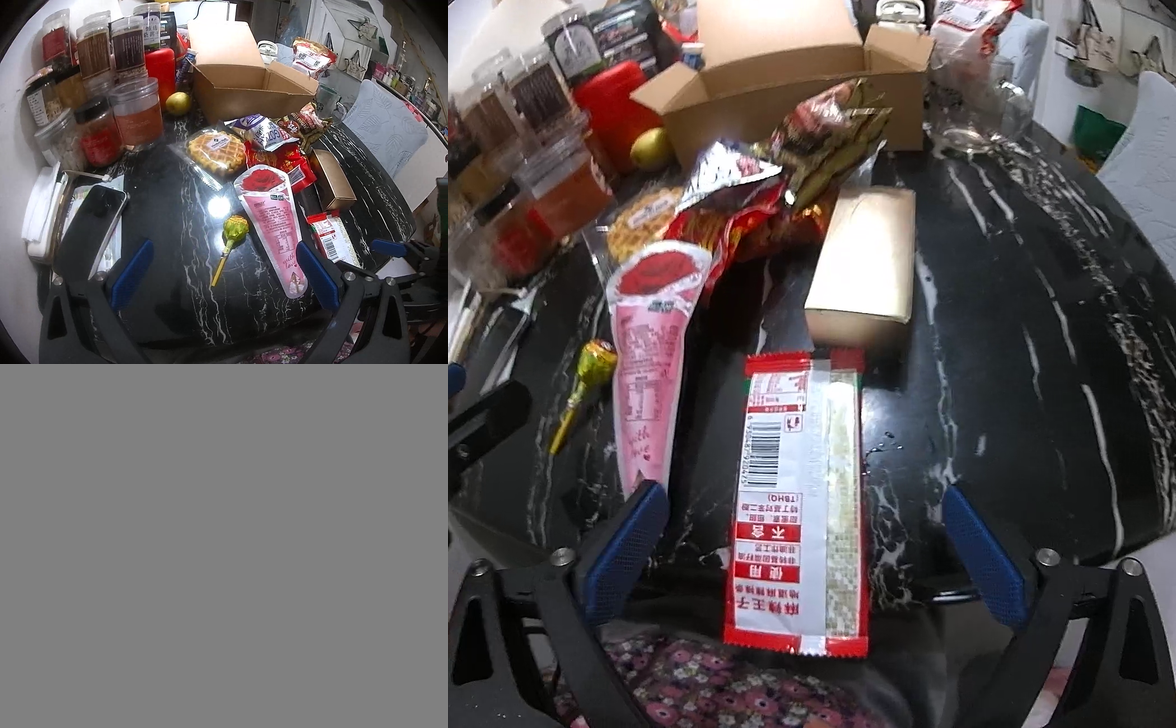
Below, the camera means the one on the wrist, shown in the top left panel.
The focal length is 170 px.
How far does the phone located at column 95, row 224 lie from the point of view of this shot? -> Around 0.167 m.
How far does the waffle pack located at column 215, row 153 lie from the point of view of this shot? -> Around 0.235 m.
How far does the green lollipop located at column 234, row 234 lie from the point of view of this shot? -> Around 0.168 m.
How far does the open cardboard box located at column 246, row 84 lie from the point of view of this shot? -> Around 0.476 m.
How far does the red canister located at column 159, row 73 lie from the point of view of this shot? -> Around 0.284 m.
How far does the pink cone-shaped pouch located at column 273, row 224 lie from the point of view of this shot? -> Around 0.174 m.
